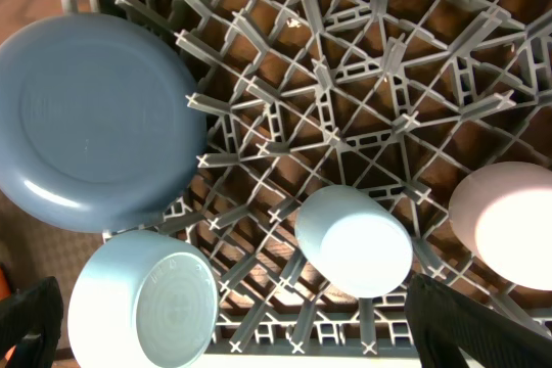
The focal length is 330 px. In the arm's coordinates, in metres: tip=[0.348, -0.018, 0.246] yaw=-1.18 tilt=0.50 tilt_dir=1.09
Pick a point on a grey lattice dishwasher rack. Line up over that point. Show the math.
Grey lattice dishwasher rack: at (271, 332)
Where the gripper would land: (310, 219)
Offset right in the picture ≈ -0.050 m
Offset up in the picture ≈ -0.139 m
Picture right, in the arm's axes = (cos(yaw), sin(yaw)) = (cos(-1.18), sin(-1.18)) = (0.381, -0.925)
Picture up, in the arm's axes = (-sin(yaw), cos(yaw)) = (0.925, 0.381)
Move = offset right × picture right + offset up × picture up = -0.050 × (0.381, -0.925) + (-0.139) × (0.925, 0.381) = (-0.148, -0.007) m
Goal = tip + move = (0.348, -0.018) + (-0.148, -0.007) = (0.200, -0.025) m
Length of the move = √((-0.148)² + (-0.007)²) = 0.148 m
Lined up to begin with (within 0.02 m)? 0.148 ≥ 0.02, so no
